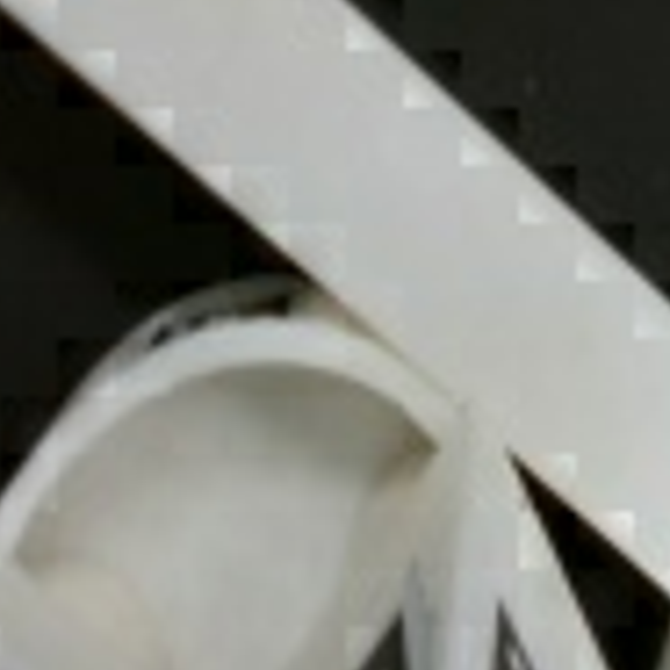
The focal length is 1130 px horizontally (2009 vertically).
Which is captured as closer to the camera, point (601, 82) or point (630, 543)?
point (630, 543)

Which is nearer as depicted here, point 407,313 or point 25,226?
point 407,313

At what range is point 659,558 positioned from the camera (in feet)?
0.506

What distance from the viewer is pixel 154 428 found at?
6.62 inches

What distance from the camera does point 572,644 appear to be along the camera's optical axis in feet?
0.483

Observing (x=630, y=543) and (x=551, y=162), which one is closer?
(x=630, y=543)

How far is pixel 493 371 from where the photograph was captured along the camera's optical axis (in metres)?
0.151

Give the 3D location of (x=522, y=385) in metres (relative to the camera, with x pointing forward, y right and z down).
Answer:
(0.151, 0.025, 0.004)

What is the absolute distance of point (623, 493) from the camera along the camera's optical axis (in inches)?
6.02

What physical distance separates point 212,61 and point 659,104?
74 millimetres

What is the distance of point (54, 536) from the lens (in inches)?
6.43

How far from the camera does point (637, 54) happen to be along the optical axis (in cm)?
17.6

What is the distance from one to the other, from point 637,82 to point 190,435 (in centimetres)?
7.6

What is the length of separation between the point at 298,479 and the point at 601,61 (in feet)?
0.197

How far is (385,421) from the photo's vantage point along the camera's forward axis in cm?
16.8

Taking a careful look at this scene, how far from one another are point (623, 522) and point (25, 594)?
7.9 cm

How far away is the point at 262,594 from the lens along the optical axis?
0.176 metres

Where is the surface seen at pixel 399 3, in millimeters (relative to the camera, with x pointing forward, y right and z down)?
(176, 10, -29)

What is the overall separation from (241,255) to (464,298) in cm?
4.2

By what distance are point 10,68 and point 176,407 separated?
0.126 feet

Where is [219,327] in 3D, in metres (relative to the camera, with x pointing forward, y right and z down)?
(0.152, -0.015, -0.001)
